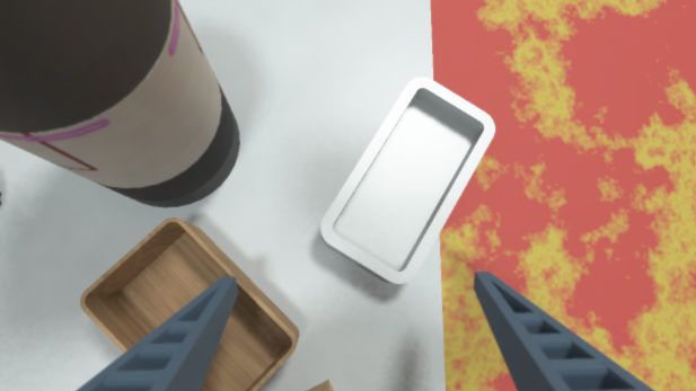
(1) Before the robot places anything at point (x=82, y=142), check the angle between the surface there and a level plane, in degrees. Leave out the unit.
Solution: 90
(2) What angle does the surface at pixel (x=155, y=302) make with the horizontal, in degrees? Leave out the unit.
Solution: 0
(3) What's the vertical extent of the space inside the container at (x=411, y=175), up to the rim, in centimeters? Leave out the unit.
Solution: 1.2
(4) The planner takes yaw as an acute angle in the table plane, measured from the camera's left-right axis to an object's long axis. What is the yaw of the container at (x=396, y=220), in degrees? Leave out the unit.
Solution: 59
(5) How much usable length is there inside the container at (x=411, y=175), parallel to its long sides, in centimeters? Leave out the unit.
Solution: 7.5
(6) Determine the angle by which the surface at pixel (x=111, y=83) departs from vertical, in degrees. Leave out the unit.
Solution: 0
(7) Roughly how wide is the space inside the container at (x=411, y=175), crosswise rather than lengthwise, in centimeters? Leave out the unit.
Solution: 3.4
